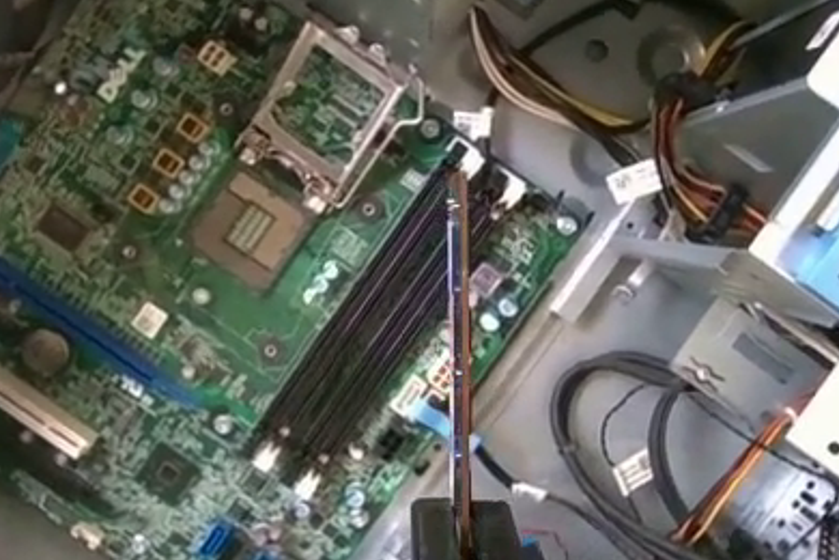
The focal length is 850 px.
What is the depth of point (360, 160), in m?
0.36
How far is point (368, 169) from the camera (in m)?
0.36
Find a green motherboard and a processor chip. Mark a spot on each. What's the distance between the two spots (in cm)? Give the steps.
Green motherboard: pixel (132, 276), depth ≈ 37.1 cm
Processor chip: pixel (252, 231), depth ≈ 36.8 cm
Gap in the image plane ≈ 5.7 cm
Depth gap = 37.1 - 36.8 = 0.3 cm
Total distance = √(gap in the image plane² + depth gap²) = √(5.7² + 0.3²) = 5.7 cm
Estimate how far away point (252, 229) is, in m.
0.37
